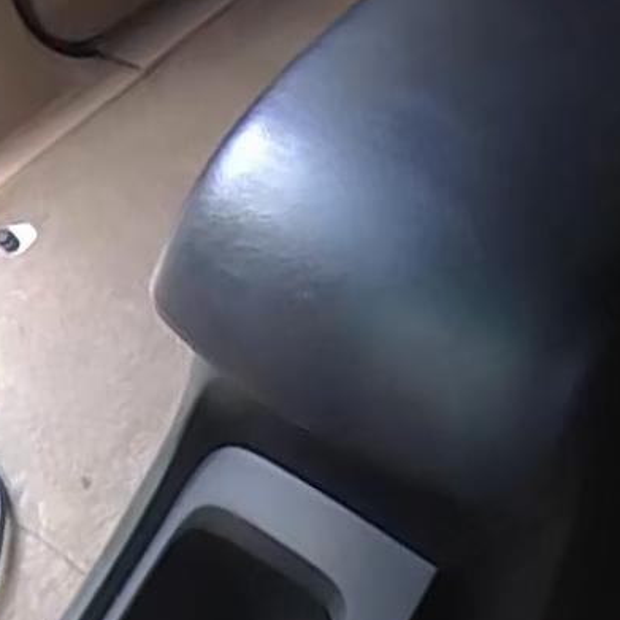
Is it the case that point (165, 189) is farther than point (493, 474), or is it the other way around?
point (165, 189)

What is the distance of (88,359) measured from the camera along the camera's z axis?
35.70 inches

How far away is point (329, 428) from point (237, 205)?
3.52 inches

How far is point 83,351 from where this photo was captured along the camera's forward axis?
91.1cm

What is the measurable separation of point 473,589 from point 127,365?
0.57m

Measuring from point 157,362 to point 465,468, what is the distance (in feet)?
1.86

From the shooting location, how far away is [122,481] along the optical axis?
0.81 meters

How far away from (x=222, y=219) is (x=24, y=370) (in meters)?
0.55

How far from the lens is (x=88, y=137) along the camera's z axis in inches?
40.45

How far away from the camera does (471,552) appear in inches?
14.47

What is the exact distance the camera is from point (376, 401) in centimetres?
36.1

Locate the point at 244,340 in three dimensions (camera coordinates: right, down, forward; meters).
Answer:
(-0.023, 0.011, 0.382)

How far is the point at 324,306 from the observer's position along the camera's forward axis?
0.38m

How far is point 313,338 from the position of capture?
37.2cm

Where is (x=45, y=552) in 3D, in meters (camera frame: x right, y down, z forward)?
(-0.195, 0.178, 0.767)

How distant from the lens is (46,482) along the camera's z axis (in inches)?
31.86

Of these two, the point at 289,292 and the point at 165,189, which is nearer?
the point at 289,292

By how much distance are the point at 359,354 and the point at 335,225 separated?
0.155 feet

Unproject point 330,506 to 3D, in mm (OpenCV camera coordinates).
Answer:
(8, 81, 435)

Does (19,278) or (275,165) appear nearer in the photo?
(275,165)

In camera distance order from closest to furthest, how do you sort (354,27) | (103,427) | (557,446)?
(557,446) < (354,27) < (103,427)

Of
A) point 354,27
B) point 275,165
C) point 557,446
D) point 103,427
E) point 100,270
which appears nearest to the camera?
point 557,446

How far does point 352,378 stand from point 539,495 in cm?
7.5
